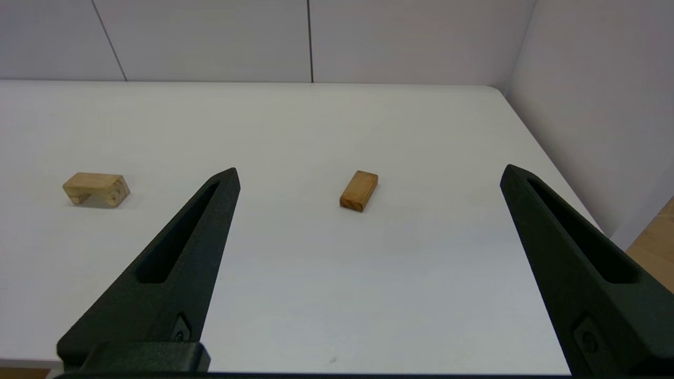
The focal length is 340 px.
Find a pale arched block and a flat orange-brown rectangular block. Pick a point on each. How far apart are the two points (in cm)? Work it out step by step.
Pale arched block: pixel (97, 188), depth ≈ 37.0 cm
Flat orange-brown rectangular block: pixel (358, 190), depth ≈ 37.7 cm
Difference in the image plane ≈ 28.7 cm
Depth difference = 37.7 − 37.0 = 0.7 cm
Distance = √(difference in the image plane² + depth difference²) = √(28.7² + 0.7²) = 28.7 cm
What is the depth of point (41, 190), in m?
0.41
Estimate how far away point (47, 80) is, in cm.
67.1
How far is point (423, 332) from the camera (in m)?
0.27
